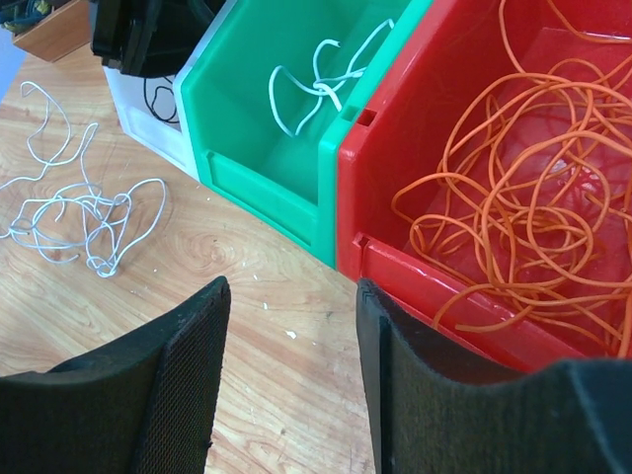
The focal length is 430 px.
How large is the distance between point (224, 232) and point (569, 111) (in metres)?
0.212

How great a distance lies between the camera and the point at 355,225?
6.92 inches

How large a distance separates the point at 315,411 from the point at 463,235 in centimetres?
11.5

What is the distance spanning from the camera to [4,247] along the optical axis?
44.9 cm

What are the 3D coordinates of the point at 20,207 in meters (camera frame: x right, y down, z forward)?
(-0.327, -0.032, 0.461)

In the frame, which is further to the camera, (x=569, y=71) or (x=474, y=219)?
(x=569, y=71)

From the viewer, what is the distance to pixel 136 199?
0.357m

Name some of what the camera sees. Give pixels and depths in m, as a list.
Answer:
- red bin (489, 307): 0.148 m

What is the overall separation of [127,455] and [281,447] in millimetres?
173

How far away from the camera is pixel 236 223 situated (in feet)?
0.952

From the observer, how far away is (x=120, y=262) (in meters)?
0.339

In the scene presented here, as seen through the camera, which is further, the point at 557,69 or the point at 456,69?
the point at 557,69

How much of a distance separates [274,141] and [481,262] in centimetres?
16.6

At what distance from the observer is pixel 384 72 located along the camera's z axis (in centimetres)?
16.8

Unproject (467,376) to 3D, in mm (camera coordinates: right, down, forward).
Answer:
(24, 22, 68)

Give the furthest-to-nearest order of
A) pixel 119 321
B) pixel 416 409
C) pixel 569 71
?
1. pixel 119 321
2. pixel 569 71
3. pixel 416 409

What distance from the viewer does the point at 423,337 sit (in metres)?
0.093

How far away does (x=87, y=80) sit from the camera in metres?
0.489
